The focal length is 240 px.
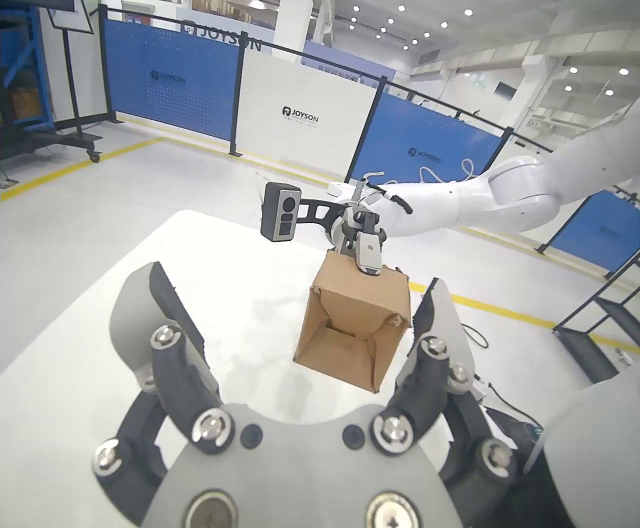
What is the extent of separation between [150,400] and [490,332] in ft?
6.600

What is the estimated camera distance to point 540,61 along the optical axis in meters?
3.386

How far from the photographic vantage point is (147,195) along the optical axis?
1.696 m

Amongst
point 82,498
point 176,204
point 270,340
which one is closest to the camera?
point 82,498

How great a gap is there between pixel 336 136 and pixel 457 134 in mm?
1285

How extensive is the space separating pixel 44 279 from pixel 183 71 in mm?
2525

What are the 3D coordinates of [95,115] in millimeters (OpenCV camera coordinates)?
(-2337, -1707, 2460)

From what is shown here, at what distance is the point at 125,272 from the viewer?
406mm

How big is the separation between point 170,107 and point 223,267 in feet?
10.189

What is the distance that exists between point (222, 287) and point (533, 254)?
13.068 feet

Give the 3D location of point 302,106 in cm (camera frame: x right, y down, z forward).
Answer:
(-3.5, -171.7, 247.7)

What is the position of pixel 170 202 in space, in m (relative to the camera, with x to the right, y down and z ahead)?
(-0.977, -0.479, 1.706)

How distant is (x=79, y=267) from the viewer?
108.0cm

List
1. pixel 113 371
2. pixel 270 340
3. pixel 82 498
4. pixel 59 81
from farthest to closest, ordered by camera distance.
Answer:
pixel 59 81 > pixel 270 340 > pixel 113 371 > pixel 82 498

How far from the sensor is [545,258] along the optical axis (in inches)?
115.59

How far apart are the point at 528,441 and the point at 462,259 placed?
2.018 meters

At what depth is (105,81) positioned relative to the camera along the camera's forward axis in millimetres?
2443

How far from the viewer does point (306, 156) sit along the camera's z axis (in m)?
2.804

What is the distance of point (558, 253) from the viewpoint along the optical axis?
313.1cm

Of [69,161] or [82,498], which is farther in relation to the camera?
[69,161]

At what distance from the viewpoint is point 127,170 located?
189.3cm

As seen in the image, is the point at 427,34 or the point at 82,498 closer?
the point at 82,498

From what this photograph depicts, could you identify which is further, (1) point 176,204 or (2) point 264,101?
(2) point 264,101
